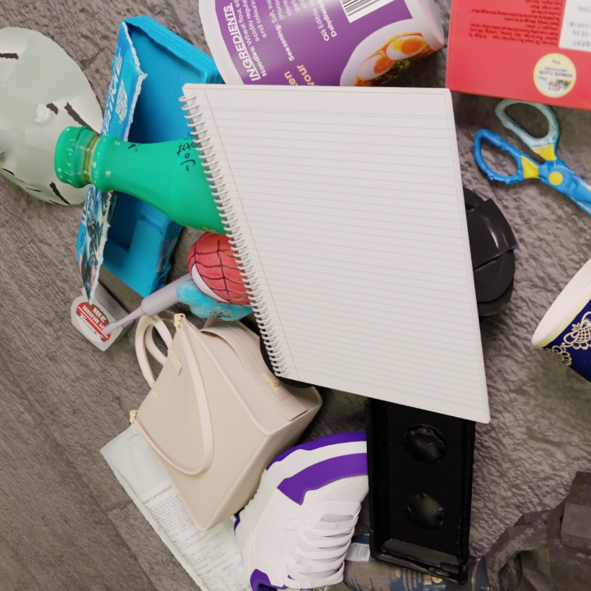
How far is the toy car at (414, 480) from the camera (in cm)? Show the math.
Opposite edges: (421, 410), (412, 570)
True size: about 13.6 cm
Size in the image = sqrt((421 - 412)^2 + (570 - 410)^2) = 160 px
Focal length: about 750 px
Depth = focal length * true size / size in the image = 750 * 13.6 / 160 = 63.8 cm
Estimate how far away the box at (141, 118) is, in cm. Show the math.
Opposite edges: (145, 16), (88, 295)
True size: about 24.3 cm
Size in the image = sqrt((145 - 88)^2 + (295 - 16)^2) = 285 px
Depth = focal length * true size / size in the image = 750 * 24.3 / 285 = 63.9 cm
